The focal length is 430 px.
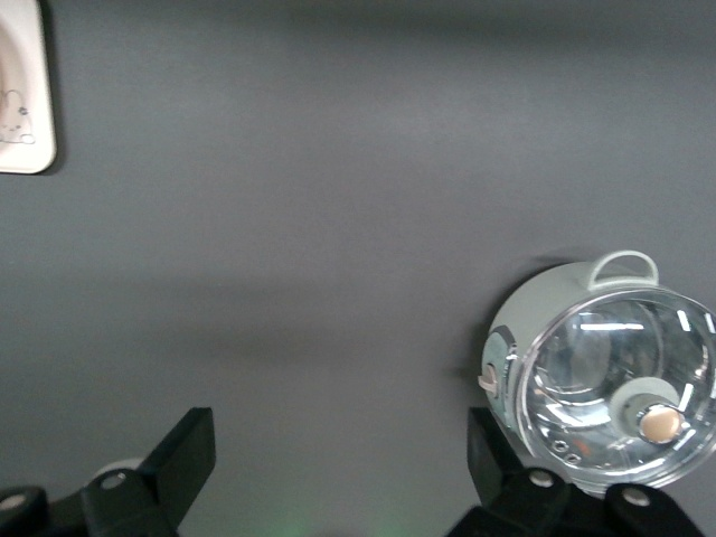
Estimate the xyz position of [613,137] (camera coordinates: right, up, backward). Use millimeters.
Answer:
(314, 165, -533)

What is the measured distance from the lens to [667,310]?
463 millimetres

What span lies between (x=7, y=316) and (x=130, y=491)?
65.8 centimetres

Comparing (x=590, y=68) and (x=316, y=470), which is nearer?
(x=590, y=68)

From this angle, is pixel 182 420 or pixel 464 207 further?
pixel 464 207

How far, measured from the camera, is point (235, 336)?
599 mm

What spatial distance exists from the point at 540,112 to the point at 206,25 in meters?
0.417

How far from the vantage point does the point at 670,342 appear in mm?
483

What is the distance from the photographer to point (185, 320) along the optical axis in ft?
1.952

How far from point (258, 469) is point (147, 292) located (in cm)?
30.8

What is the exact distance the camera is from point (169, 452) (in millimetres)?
122

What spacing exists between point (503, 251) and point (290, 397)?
35.9cm

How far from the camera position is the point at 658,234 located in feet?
1.835

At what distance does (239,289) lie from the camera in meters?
0.584

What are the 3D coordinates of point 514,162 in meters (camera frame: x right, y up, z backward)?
(0.192, 0.135, -0.542)

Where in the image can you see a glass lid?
(610, 385)

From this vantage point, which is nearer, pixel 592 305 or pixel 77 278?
pixel 592 305

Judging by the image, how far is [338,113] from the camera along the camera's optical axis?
0.532 meters
